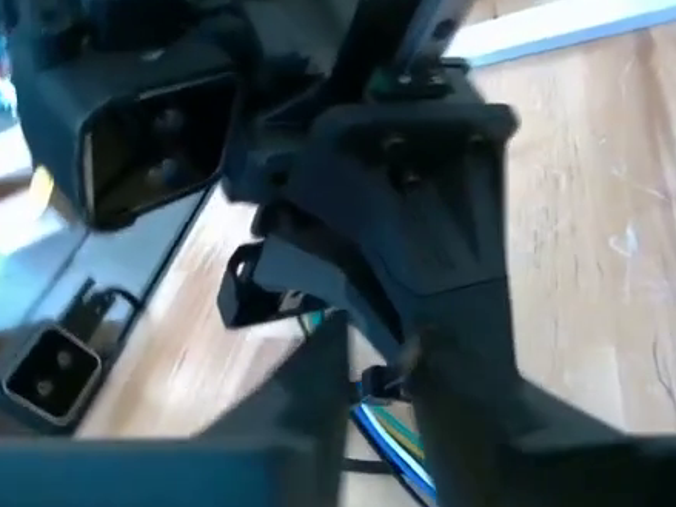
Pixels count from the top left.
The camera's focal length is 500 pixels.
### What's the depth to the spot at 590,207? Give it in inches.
9.0 inches

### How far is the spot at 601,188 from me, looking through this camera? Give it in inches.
9.2 inches

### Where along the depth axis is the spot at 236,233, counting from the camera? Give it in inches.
13.8 inches

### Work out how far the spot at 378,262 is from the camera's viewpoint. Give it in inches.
4.8 inches

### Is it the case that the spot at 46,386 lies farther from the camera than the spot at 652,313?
yes

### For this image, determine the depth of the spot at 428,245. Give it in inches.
4.7 inches

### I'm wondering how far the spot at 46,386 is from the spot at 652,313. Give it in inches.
11.4 inches

